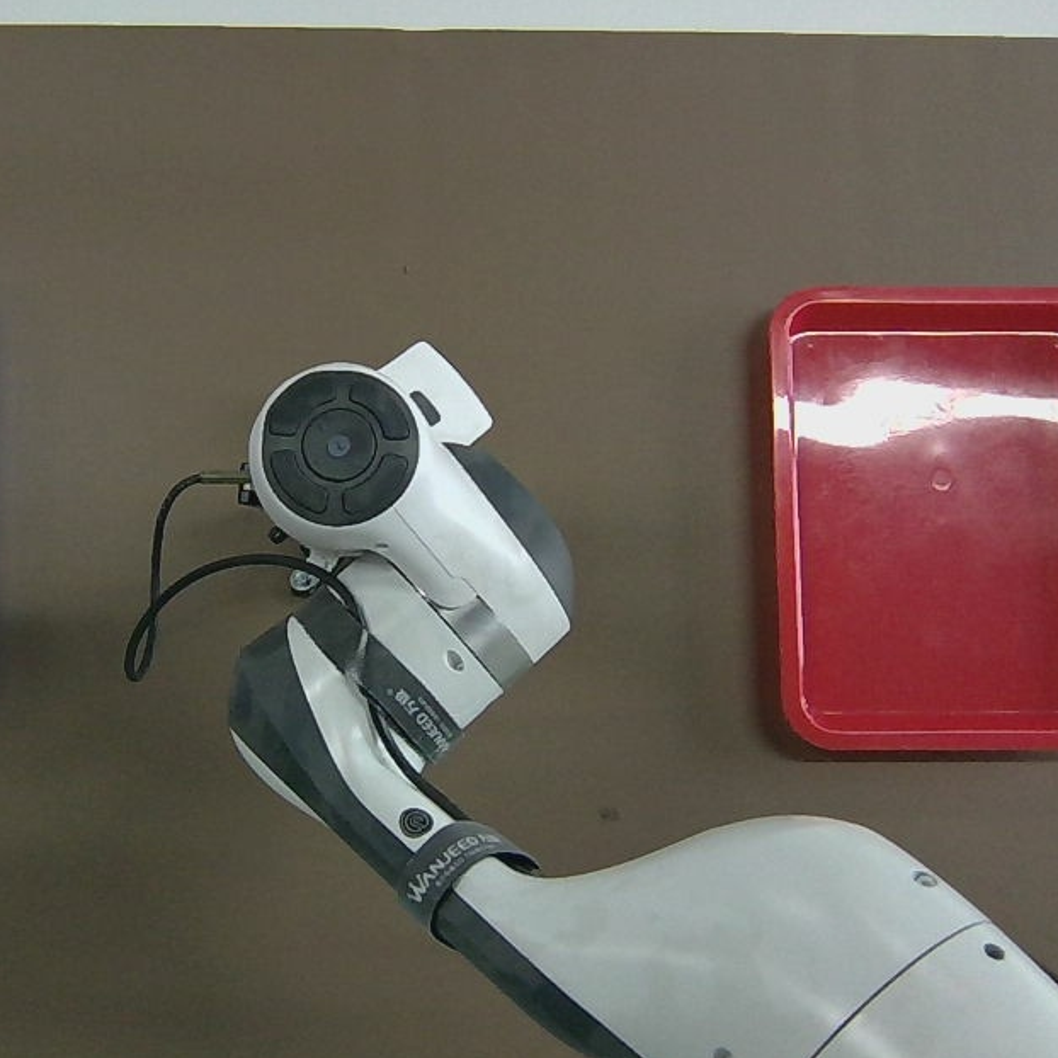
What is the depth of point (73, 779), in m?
0.842
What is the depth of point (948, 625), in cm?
84.7
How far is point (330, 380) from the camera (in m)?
0.504
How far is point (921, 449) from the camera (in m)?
0.860
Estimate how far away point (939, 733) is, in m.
0.815
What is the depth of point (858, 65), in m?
0.895
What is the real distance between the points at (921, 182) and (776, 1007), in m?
0.712
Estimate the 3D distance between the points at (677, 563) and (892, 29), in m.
0.450
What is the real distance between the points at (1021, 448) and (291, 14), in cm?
64.1
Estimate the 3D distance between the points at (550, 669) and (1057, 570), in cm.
37.6
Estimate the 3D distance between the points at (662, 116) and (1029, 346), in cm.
32.5
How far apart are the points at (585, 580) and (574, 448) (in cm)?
10.0
